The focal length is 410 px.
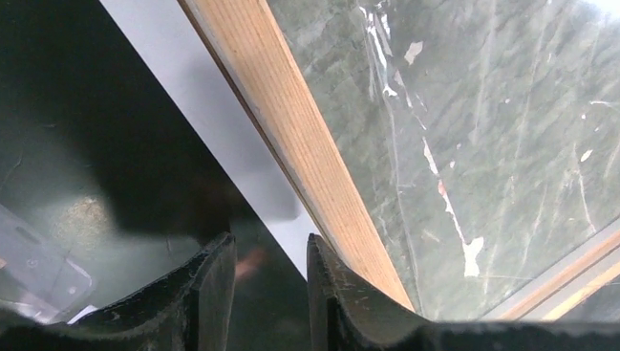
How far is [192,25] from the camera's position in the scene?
0.111m

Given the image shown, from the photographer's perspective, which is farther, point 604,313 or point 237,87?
point 604,313

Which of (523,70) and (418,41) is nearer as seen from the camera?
(418,41)

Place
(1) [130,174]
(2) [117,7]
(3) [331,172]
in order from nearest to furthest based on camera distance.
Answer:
1. (2) [117,7]
2. (1) [130,174]
3. (3) [331,172]

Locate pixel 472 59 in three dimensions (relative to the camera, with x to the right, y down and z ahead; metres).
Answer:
(0.065, -0.046, 0.170)

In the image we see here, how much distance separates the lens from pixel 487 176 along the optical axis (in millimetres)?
208

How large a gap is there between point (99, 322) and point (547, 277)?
294 mm

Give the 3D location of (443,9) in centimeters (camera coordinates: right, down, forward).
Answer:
(4.8, -6.0, 15.4)

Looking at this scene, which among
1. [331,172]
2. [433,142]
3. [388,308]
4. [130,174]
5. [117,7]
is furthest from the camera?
[433,142]

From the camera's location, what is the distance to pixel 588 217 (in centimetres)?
26.8

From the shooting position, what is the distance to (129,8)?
0.336 feet

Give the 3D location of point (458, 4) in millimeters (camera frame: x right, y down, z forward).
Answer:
(54, -62, 155)

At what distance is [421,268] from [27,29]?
0.646ft

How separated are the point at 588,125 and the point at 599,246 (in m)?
0.113

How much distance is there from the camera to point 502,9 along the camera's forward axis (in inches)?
6.51

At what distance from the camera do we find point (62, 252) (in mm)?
130

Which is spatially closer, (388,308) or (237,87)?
(388,308)

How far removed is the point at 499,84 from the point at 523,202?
80mm

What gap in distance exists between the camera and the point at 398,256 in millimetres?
208

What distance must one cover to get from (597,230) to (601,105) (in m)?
0.104

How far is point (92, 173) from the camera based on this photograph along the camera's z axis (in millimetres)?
118

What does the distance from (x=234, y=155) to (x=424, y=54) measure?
0.082 metres

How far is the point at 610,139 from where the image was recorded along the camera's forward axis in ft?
0.780
